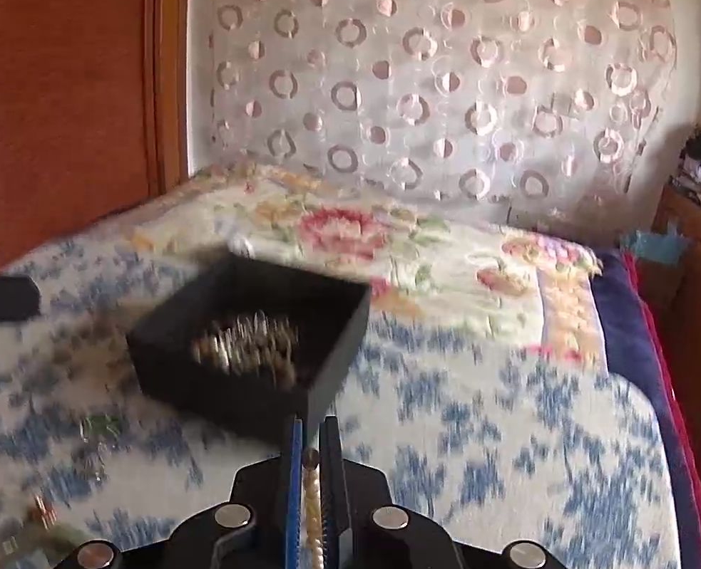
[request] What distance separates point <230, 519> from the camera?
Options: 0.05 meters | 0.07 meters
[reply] 0.07 meters
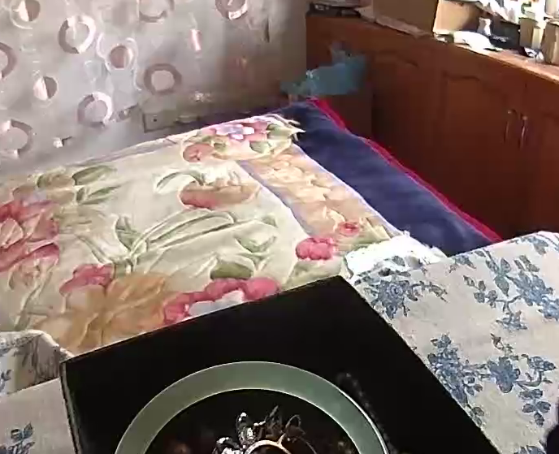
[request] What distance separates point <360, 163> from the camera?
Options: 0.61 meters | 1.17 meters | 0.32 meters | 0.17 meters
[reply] 1.17 meters
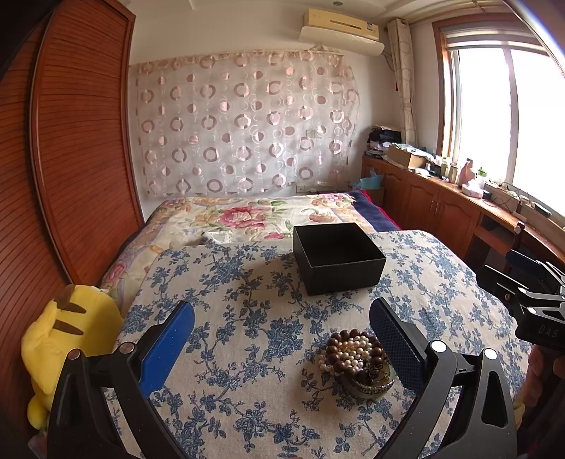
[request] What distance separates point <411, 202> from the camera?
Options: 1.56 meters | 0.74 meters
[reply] 1.56 meters
